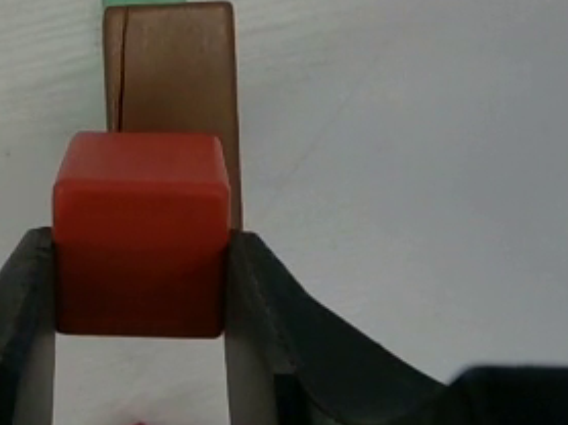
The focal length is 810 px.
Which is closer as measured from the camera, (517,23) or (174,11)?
(174,11)

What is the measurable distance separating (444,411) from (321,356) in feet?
0.150

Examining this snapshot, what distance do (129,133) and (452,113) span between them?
0.662 feet

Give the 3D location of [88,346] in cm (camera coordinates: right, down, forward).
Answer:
(-7.7, 5.2, 31.4)

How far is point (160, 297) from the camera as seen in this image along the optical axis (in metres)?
0.137

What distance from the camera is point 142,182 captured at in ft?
0.429

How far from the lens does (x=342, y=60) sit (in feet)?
1.046

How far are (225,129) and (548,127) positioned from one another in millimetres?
202

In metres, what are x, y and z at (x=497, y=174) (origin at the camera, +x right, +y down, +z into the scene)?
(0.084, -0.016, 0.339)

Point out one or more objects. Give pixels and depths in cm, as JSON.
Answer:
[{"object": "orange-red block", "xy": [142, 231], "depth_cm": 13.2}, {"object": "brown block", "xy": [180, 68], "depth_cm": 17.4}]

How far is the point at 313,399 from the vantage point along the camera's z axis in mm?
73

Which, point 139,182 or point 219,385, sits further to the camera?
point 219,385

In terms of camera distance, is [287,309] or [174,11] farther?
[174,11]

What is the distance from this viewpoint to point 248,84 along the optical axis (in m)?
0.312

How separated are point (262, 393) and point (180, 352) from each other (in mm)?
238

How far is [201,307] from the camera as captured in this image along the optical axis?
13.9 centimetres

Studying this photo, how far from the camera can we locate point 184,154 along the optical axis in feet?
0.479

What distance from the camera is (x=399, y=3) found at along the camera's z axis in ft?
1.051
